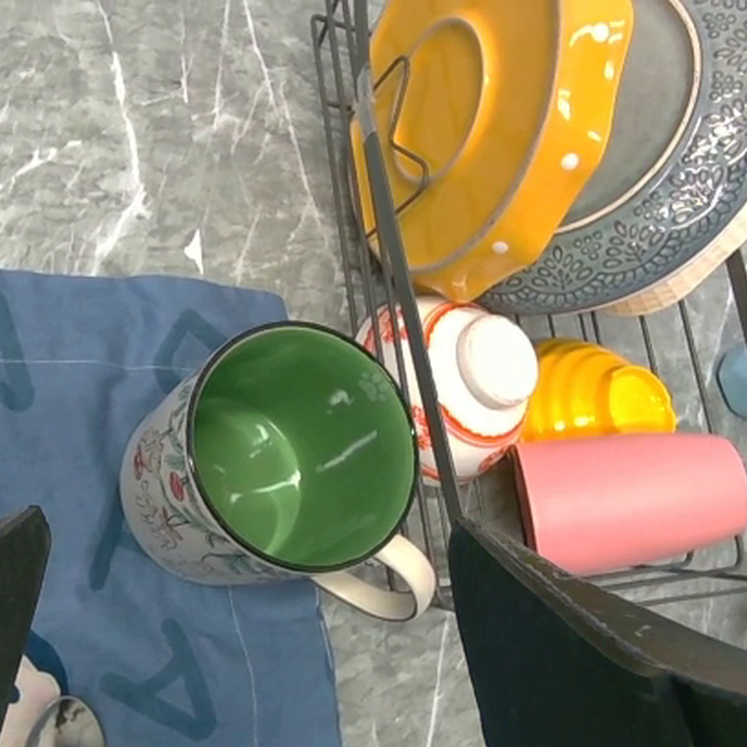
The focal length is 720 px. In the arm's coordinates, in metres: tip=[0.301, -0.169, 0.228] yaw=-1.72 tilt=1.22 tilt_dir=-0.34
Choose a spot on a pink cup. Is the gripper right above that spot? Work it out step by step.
Pink cup: pixel (636, 498)
Where the gripper would land: (58, 595)
Error right in the image ≈ 0.259 m
Error up in the image ≈ 0.053 m
Image right, in the arm's axes = (cos(yaw), sin(yaw)) = (cos(-1.72), sin(-1.72)) = (-0.149, -0.989)
Image up, in the arm's axes = (-sin(yaw), cos(yaw)) = (0.989, -0.149)
Move = error right × image right + error up × image up = 0.259 × (-0.149, -0.989) + 0.053 × (0.989, -0.149) = (0.014, -0.264) m
Goal = tip + move = (0.301, -0.169) + (0.014, -0.264) = (0.315, -0.433) m
Distance to move = √(0.014² + (-0.264)²) = 0.264 m
Lined up (within 0.02 m)? 0.264 ≥ 0.02, so no
